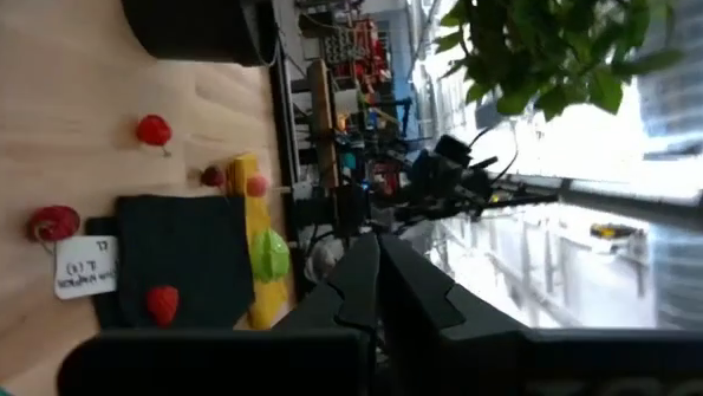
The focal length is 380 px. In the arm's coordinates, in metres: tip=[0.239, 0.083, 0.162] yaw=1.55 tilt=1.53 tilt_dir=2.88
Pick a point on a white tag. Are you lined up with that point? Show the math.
White tag: pixel (84, 265)
Going straight down, the gripper lands: left of the picture
Error right in the picture ≈ 0.063 m
Error up in the picture ≈ 0.084 m
Picture right, in the arm's axes = (cos(yaw), sin(yaw)) = (cos(1.55), sin(1.55)) = (0.021, 1.000)
Picture up, in the arm's axes = (-sin(yaw), cos(yaw)) = (-1.000, 0.021)
Move = error right × picture right + error up × picture up = 0.063 × (0.021, 1.000) + 0.084 × (-1.000, 0.021) = (-0.083, 0.065) m
New position = tip + move = (0.239, 0.083) + (-0.083, 0.065) = (0.156, 0.148) m
Length of the move = √((-0.083)² + 0.065²) = 0.105 m
Lined up (within 0.02 m)? 0.105 ≥ 0.02, so no
